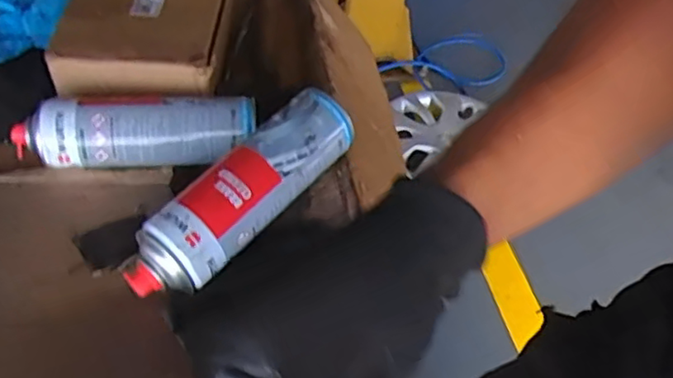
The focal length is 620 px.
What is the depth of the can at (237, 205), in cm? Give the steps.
Opposite edges: (133, 290), (342, 107)
Real size ≈ 22.8 cm
Apparent size = √((342 - 133)² + (290 - 107)²) = 278 px
Depth = focal length × real size / apparent size = 620 × 22.8 / 278 = 50.8 cm
